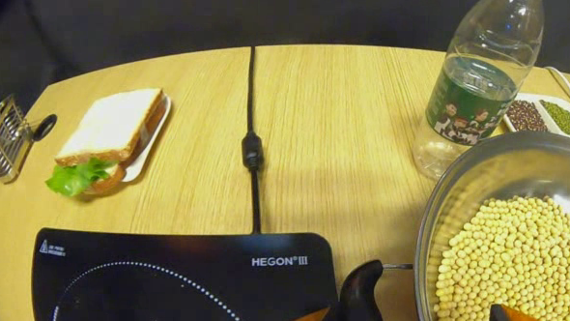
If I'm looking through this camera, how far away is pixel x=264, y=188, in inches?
About 10.7 in.
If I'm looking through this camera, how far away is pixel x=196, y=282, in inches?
About 7.0 in.
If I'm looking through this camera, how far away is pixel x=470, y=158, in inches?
About 6.5 in.
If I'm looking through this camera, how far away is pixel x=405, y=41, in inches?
About 17.2 in.
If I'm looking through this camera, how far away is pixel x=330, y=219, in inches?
About 9.5 in.
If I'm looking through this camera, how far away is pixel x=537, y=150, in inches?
About 6.6 in.
